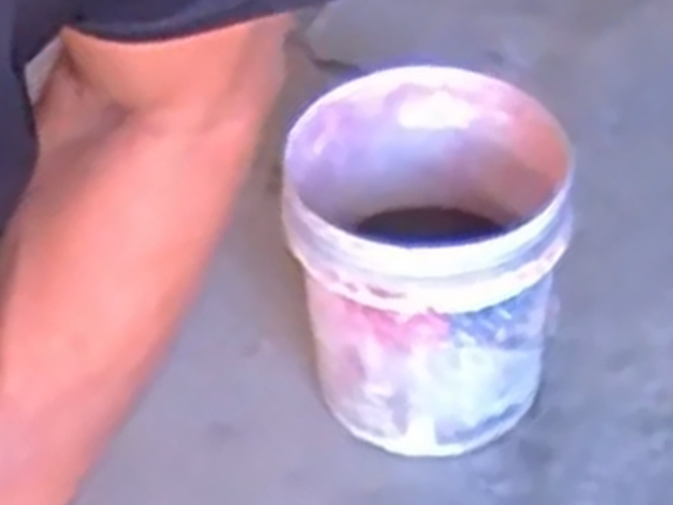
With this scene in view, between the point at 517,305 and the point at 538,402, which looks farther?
the point at 538,402

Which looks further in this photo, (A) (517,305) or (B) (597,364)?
(B) (597,364)

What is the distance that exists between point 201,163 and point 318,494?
1048mm

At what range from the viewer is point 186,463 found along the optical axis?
153.8 centimetres

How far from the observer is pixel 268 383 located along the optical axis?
5.269ft

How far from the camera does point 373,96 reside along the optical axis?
1.502 m

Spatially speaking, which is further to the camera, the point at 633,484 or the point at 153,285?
the point at 633,484

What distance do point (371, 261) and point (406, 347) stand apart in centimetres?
10.2

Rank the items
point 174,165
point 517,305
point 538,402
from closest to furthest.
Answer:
point 174,165
point 517,305
point 538,402

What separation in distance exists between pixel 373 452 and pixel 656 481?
0.984ft

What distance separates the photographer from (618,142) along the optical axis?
191.5 centimetres

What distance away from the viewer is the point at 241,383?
5.315 ft

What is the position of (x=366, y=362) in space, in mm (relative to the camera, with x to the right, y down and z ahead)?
(31, 111, 1436)

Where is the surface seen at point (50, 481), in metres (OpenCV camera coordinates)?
(-0.099, 0.080, 0.511)

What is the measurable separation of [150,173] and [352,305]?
2.945 ft

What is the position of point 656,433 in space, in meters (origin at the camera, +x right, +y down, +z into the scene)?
(0.330, 0.187, 1.442)

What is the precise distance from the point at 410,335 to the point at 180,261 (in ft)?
2.868

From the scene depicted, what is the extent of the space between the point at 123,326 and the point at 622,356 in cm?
118.3

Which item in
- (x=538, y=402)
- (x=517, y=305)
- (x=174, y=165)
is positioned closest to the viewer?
(x=174, y=165)

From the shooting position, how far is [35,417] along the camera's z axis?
0.500 meters

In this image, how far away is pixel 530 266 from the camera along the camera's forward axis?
1.333m

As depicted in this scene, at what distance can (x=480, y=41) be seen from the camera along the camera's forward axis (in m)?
2.146

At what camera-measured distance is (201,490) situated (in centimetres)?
148.9
